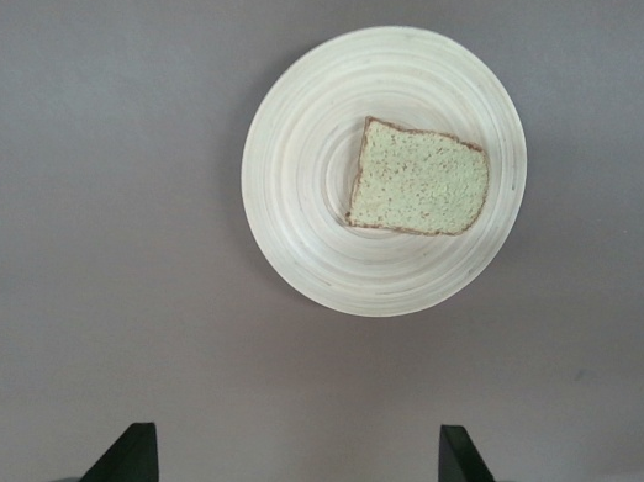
| the plate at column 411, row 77 camera depth | 48.7 centimetres |
| left or right from the gripper to the bread at column 421, row 184 | right |
| hand lateral shift for the plate | 9.5 centimetres to the right |
